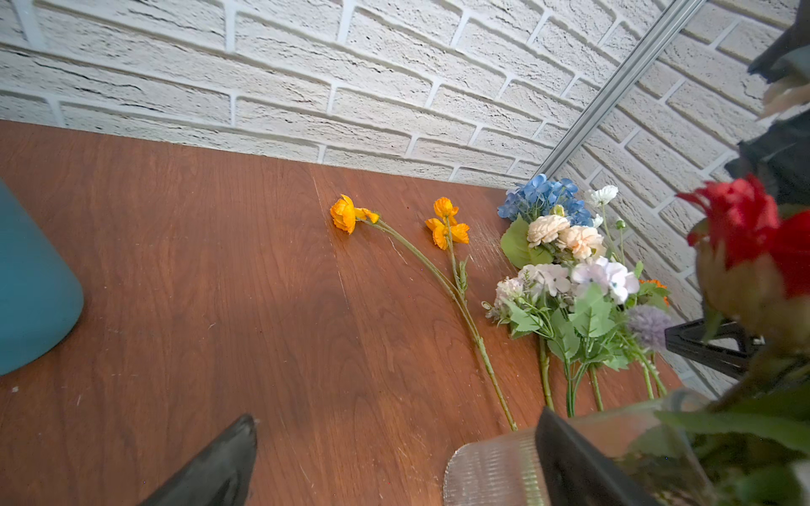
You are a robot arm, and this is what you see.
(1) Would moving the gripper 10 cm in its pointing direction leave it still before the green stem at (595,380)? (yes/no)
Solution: Yes.
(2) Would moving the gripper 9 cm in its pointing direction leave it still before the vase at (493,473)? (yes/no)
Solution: No.
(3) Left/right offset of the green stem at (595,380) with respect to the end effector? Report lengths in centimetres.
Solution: right: 29.0
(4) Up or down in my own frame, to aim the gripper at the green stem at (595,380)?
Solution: down
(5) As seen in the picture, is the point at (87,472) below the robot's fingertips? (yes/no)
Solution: Yes.
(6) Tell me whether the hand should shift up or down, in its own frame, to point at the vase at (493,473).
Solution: down
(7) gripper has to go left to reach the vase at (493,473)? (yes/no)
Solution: No.
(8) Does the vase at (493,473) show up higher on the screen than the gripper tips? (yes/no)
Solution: No.
